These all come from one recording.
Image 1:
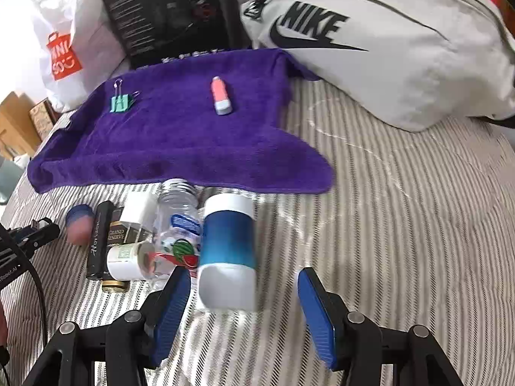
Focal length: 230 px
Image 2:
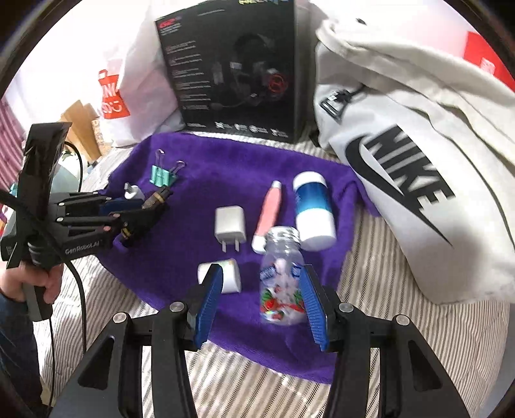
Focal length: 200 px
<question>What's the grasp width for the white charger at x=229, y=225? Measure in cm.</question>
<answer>2.9 centimeters.</answer>
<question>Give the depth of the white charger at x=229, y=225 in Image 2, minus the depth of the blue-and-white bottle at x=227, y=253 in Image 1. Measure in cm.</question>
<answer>5.1 centimeters.</answer>
